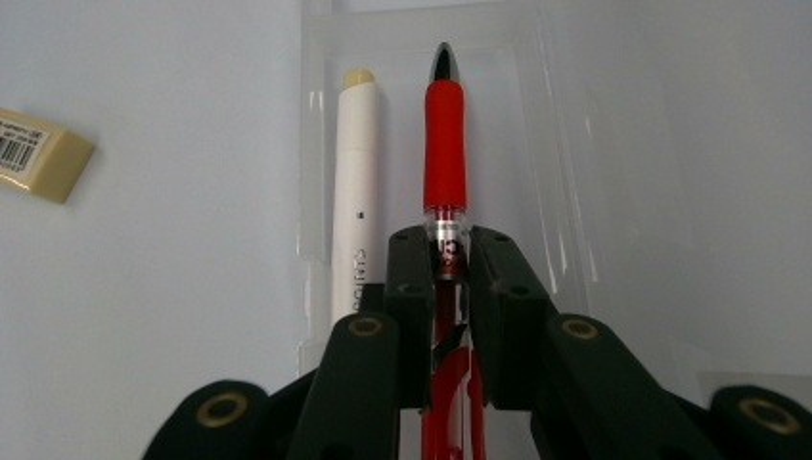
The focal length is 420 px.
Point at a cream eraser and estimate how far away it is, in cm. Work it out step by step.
Pixel: (43, 152)
Edge pixels: (26, 190), (48, 122)
Apparent span = √((48 − 26)² + (190 − 122)²) = 71 px
Physical span ≈ 2.2 cm
Depth = focal length × physical span / apparent span = 420 × 2.2 / 71 = 13.0 cm
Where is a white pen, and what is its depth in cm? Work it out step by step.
Pixel: (353, 196)
Edge pixels: (334, 195), (376, 197)
Apparent span = √((376 − 334)² + (197 − 195)²) = 42 px
Physical span ≈ 1.2 cm
Depth = focal length × physical span / apparent span = 420 × 1.2 / 42 = 12.0 cm
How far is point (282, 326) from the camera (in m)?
0.123
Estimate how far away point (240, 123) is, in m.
0.141
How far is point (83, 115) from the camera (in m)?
0.144
